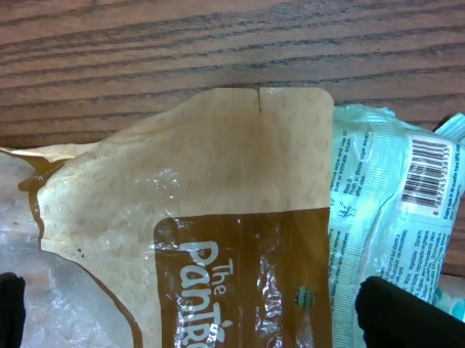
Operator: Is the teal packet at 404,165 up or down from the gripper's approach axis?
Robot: Up
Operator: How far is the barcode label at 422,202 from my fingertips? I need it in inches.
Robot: 3.5in
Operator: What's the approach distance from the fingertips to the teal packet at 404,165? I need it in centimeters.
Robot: 3.9cm
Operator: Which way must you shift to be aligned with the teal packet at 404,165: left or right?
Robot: Right
